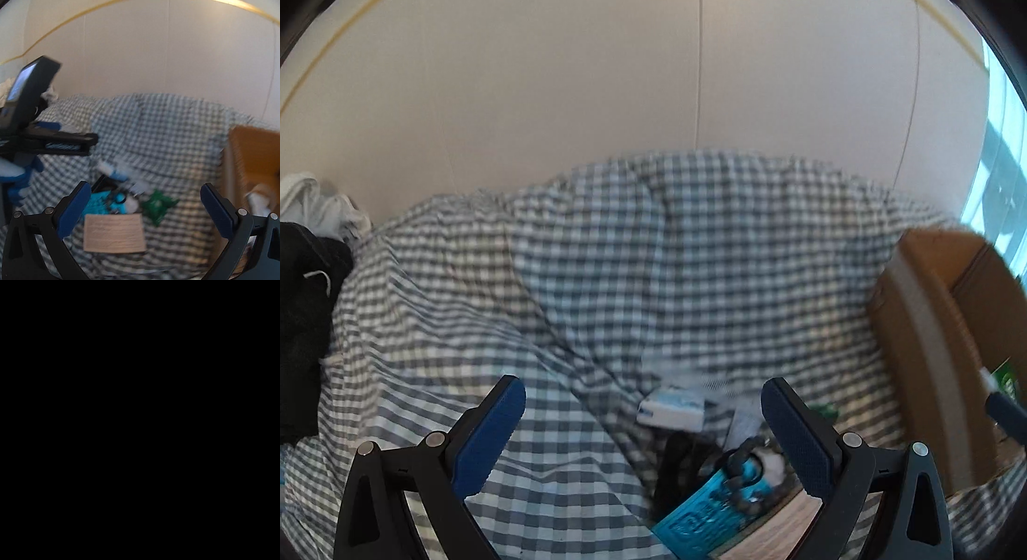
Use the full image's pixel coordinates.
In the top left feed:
camera to the green packet at (159, 204) distance pls
I need it in cm. Round it. Answer: Around 25 centimeters
camera to the pale wooden block at (114, 234) distance pls
I need it in cm. Round it. Answer: Around 18 centimeters
camera to the surface at (233, 223) distance pls
I need it in cm. Round it. Answer: Around 5 centimeters
camera to the teal card at (98, 203) distance pls
I need it in cm. Round it. Answer: Around 24 centimeters
camera to the surface at (208, 140) distance pls
I need it in cm. Round it. Answer: Around 35 centimeters
camera to the surface at (148, 130) distance pls
I need it in cm. Round it. Answer: Around 41 centimeters
What's the range from the camera to the surface at (161, 76), in cm? Round it. Answer: Around 44 centimeters
Find the distance between the surface at (222, 134) and the camera. I need it in cm. Round it. Answer: Around 33 centimeters
